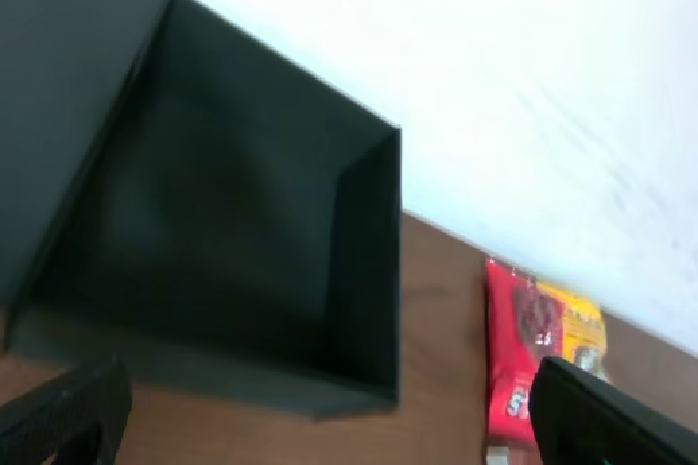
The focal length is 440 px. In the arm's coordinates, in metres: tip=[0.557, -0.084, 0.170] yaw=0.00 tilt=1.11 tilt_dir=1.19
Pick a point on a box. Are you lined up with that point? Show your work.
Box: at (213, 274)
Spot straight below the gripper: (113, 430)
Error right in the image ≈ 0.039 m
Error up in the image ≈ 0.094 m
Image right, in the arm's axes = (cos(yaw), sin(yaw)) = (cos(0.00), sin(0.00)) = (1.000, 0.000)
Image up, in the arm's axes = (-sin(yaw), cos(yaw)) = (0.000, 1.000)
Move = error right * image right + error up * image up = 0.039 * (1.000, 0.000) + 0.094 * (0.000, 1.000) = (0.039, 0.094) m
Goal = tip + move = (0.557, -0.084) + (0.039, 0.094) = (0.596, 0.010) m
Distance to move = sqrt(0.039^2 + 0.094^2) = 0.102 m
Lined up (within 0.02 m)? 0.102 >= 0.02, so no
